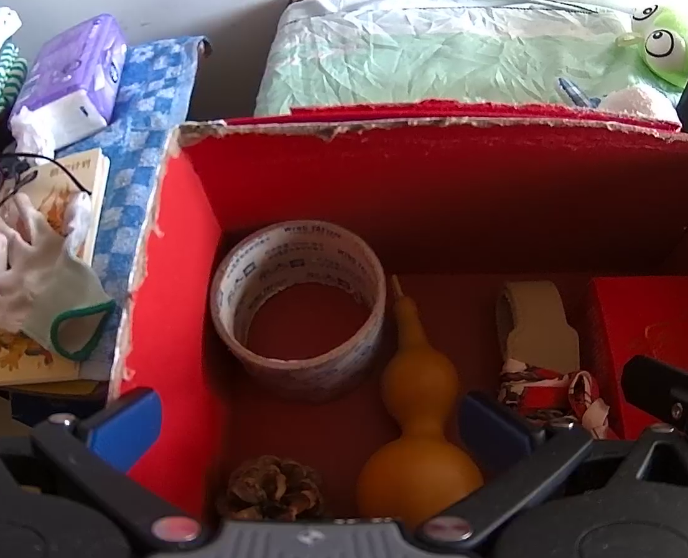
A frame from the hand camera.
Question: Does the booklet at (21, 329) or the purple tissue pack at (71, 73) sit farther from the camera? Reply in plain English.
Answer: That would be the purple tissue pack.

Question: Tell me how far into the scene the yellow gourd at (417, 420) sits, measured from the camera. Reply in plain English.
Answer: 211 mm or so.

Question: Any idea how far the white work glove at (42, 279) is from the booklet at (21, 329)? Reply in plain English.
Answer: Roughly 39 mm.

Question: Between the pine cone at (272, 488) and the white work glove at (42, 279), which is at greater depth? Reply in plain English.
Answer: The white work glove.

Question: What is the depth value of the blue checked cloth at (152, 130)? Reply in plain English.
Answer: Estimated at 390 mm.

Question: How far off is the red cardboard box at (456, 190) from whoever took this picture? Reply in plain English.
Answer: It's about 215 mm away.

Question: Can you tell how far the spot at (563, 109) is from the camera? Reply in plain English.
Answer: The spot at (563, 109) sits about 179 mm away.

